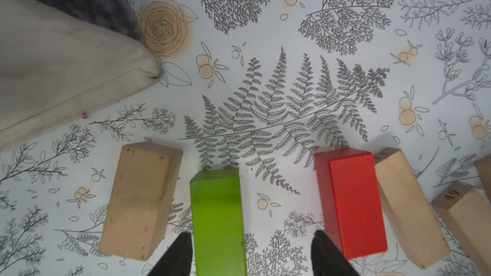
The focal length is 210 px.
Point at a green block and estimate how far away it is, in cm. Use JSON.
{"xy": [214, 185], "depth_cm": 12.8}
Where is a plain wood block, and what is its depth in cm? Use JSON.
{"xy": [473, 224], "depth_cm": 14.9}
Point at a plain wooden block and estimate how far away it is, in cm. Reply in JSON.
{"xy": [405, 205], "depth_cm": 14.7}
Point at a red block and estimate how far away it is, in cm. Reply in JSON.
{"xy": [344, 167], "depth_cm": 13.2}
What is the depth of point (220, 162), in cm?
15.7
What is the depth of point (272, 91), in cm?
16.0
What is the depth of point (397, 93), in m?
0.16
